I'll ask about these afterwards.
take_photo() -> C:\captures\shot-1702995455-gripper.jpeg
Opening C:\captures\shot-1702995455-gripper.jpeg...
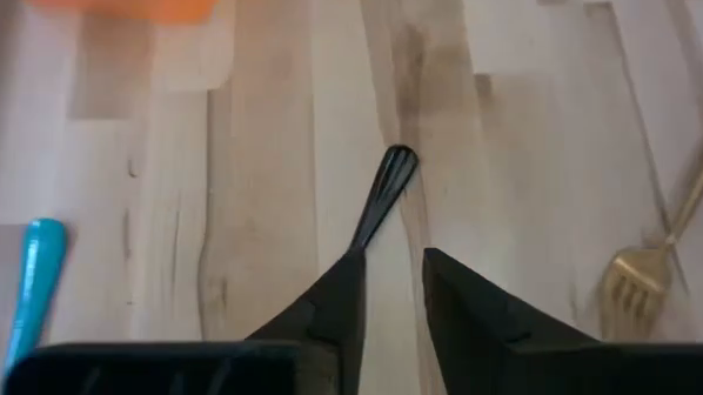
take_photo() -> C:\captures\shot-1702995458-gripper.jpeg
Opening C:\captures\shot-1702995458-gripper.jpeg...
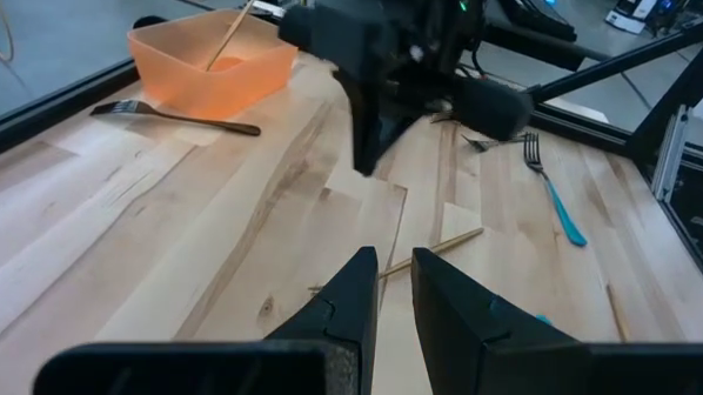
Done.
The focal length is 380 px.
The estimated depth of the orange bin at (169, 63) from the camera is 0.410 meters.
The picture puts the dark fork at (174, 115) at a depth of 0.439 meters.
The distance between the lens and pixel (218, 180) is 0.376 meters.
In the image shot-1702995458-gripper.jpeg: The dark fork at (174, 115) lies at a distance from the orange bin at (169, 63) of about 0.059 meters.
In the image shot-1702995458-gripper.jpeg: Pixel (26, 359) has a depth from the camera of 0.228 meters.
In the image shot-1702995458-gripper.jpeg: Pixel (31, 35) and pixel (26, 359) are 2.604 meters apart.
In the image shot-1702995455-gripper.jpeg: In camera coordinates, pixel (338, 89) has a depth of 0.204 meters.
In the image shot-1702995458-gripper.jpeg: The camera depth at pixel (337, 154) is 0.452 meters.
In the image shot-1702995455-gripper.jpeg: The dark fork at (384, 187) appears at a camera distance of 0.189 meters.
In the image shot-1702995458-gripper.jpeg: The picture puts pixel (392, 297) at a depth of 0.317 meters.
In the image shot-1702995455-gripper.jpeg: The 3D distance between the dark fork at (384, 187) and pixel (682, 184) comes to 0.153 meters.
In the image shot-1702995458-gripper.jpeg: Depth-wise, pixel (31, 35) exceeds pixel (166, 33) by 1.620 meters.
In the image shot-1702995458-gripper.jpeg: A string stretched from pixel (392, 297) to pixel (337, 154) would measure 0.196 meters.
